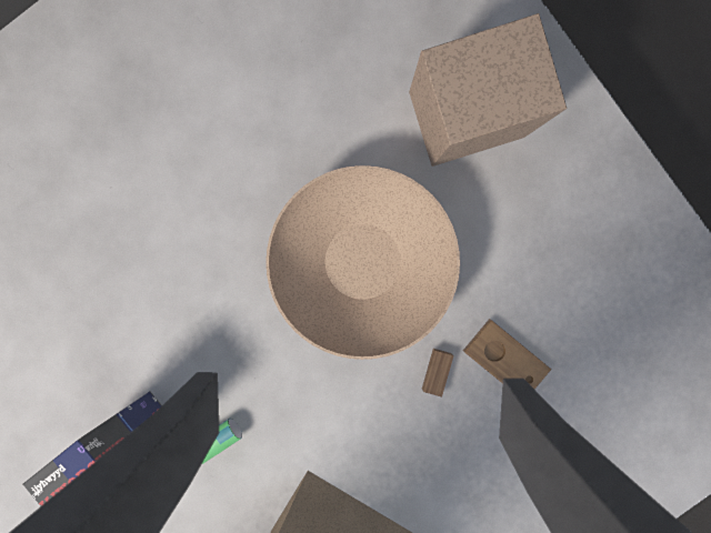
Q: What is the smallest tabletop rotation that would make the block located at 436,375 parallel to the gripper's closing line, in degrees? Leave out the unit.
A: 76
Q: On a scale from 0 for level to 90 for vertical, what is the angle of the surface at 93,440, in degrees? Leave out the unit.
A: 90
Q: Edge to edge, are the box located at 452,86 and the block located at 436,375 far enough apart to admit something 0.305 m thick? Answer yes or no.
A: no
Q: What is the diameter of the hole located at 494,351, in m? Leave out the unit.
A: 0.019
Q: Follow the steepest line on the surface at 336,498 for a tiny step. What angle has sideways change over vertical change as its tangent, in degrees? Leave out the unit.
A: 37
